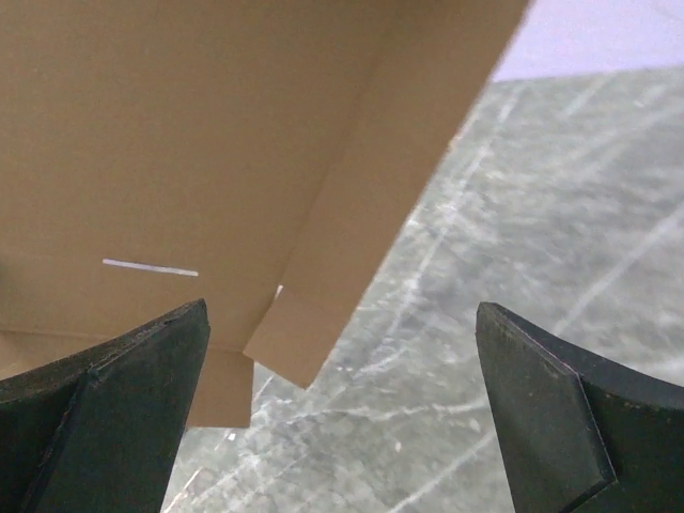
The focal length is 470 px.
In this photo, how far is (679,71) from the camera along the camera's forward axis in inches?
13.48

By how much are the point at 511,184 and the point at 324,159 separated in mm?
203

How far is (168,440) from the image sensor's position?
0.119 meters

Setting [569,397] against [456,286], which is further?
[456,286]

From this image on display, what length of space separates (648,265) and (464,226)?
0.149m

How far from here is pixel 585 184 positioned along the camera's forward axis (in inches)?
13.18

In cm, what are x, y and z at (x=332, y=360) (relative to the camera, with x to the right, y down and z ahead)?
(-0.7, 8.8, 39.3)

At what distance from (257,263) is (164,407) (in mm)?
180

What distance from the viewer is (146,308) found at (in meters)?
0.300

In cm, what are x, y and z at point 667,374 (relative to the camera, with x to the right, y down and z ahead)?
(16.6, 6.0, 22.7)

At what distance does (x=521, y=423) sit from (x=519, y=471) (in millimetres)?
12

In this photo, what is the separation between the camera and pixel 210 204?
0.260m

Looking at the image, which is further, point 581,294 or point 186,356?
point 581,294

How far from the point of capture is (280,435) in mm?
376

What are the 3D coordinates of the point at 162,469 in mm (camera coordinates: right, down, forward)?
(-44, 52, 115)

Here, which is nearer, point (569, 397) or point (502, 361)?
point (569, 397)

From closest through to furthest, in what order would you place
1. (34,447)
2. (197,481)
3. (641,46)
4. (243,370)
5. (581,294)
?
(34,447)
(581,294)
(243,370)
(641,46)
(197,481)

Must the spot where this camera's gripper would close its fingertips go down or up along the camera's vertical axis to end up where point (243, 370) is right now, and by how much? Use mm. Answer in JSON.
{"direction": "down", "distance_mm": 62}

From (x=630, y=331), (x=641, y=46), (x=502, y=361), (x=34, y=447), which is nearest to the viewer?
(x=34, y=447)

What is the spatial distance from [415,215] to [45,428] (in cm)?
39.5

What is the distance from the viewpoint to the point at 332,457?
33.0 cm

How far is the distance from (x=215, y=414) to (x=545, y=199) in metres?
0.285

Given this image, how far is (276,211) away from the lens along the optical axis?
270 mm

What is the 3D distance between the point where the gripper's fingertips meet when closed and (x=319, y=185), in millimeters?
127

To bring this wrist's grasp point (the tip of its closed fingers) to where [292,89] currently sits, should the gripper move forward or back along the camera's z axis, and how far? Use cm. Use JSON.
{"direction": "forward", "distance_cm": 7.5}

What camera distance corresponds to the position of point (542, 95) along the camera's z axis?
0.431 m

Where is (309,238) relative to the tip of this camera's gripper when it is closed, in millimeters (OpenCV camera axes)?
(-20, -29, 132)
